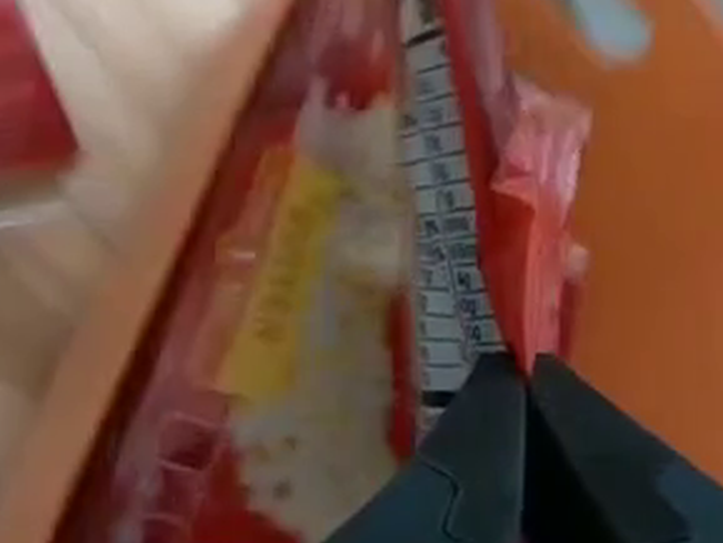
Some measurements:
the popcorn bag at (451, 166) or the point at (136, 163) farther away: The point at (136, 163)
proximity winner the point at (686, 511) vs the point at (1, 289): The point at (686, 511)
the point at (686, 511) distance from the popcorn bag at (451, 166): 6 centimeters
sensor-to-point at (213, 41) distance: 28 centimeters
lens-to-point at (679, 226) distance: 29 centimeters
